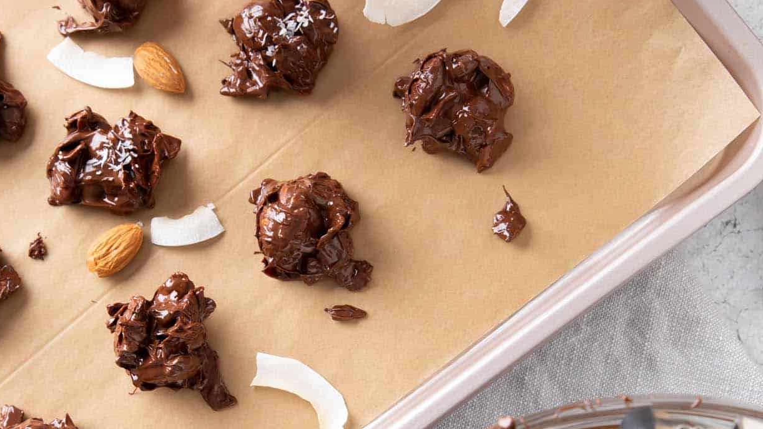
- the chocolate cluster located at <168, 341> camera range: 65.5 cm.
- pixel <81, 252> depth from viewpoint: 68.8 cm.
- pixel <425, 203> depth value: 67.6 cm.
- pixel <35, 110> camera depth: 69.6 cm.
